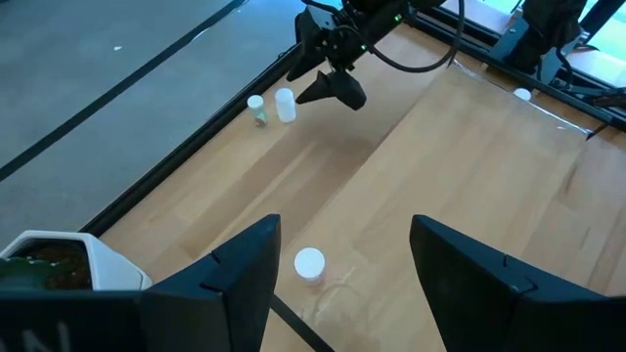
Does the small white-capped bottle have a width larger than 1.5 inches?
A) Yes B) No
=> B)
